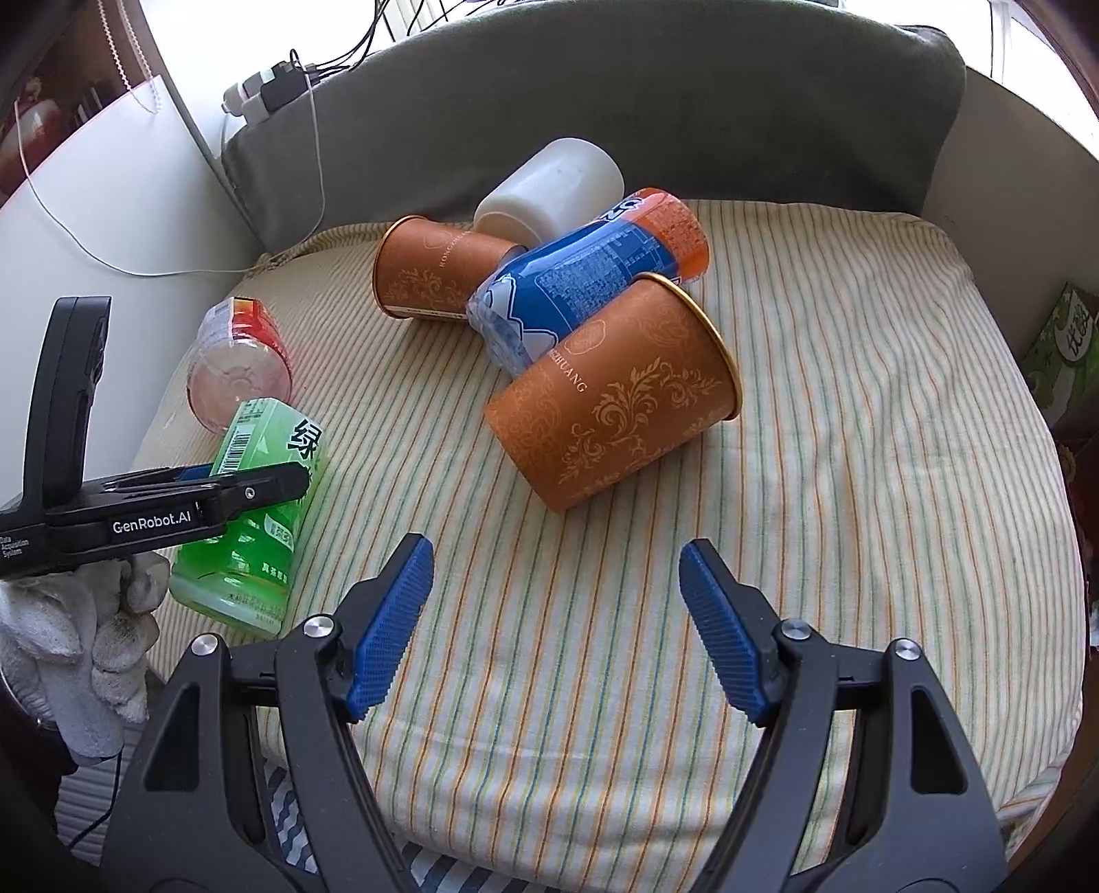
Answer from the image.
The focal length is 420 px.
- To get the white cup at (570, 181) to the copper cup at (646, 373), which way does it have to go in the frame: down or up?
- down
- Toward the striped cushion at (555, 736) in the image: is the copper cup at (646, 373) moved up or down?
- down
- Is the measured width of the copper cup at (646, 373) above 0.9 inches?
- yes
